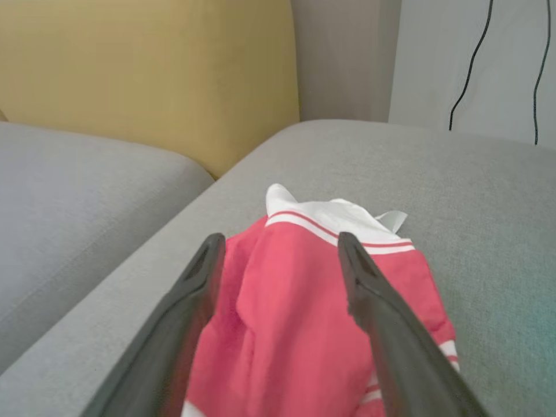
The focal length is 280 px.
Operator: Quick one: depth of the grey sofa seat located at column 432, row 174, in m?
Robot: 0.367 metres
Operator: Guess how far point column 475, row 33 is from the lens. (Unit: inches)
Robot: 28.1 inches
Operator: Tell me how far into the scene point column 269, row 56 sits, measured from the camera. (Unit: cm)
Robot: 59.4 centimetres
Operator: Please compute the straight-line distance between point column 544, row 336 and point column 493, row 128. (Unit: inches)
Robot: 32.3 inches
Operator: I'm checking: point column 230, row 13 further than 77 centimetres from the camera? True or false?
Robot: false
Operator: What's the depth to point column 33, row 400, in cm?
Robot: 20.2 centimetres
